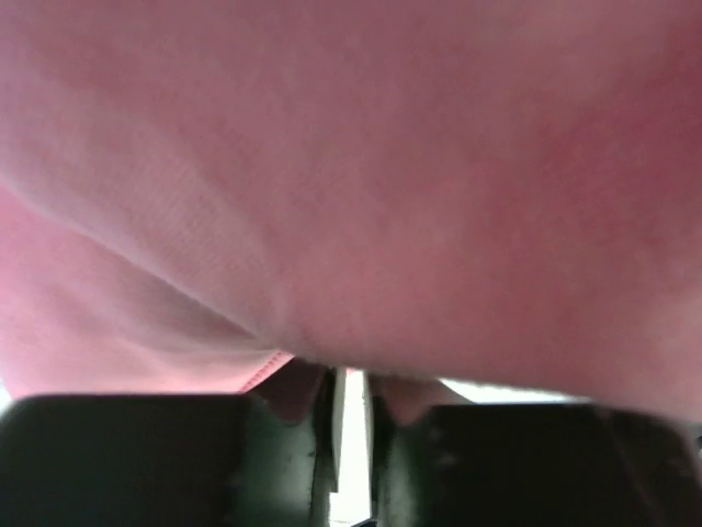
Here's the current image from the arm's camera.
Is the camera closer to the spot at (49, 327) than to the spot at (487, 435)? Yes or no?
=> no
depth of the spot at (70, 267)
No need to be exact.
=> 4 in
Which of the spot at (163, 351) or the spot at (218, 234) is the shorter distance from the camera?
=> the spot at (218, 234)
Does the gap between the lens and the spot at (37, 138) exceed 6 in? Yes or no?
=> no
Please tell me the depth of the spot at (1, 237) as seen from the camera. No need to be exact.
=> 4 in
